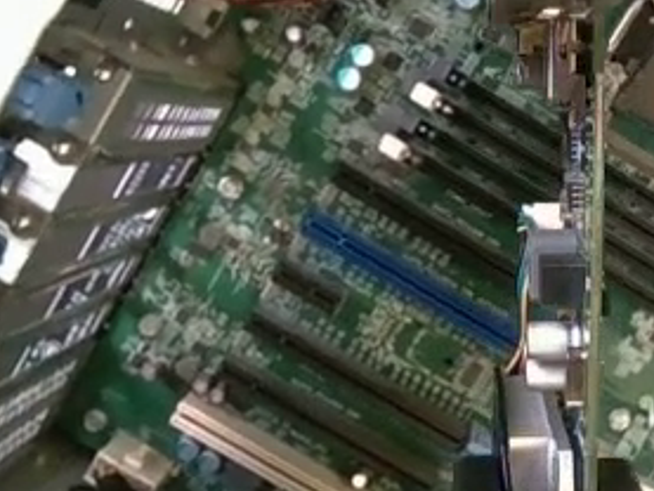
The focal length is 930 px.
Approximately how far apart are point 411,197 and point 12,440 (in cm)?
15.6

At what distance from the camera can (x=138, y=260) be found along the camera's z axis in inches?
13.65

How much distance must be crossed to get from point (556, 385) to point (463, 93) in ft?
0.608

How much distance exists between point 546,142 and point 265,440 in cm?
14.8

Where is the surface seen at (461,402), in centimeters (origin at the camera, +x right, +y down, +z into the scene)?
(5.0, 5.8, 33.9)

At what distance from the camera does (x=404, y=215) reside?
1.072 feet

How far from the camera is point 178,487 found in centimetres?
36.0

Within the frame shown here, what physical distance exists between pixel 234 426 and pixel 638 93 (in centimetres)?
18.7

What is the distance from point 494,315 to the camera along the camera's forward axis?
1.090 feet

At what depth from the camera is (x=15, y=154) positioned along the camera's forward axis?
23.5 cm

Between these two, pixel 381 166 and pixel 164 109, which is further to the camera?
pixel 381 166

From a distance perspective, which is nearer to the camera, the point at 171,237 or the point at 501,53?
the point at 501,53

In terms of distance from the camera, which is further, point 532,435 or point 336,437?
point 336,437

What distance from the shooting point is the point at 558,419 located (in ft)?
0.477

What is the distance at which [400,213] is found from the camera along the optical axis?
12.86 inches

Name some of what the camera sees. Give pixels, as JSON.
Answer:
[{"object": "gpu", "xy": [591, 241]}]

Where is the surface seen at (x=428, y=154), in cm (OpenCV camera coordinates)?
(3.6, -3.2, 32.6)

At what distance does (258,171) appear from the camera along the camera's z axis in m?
0.341
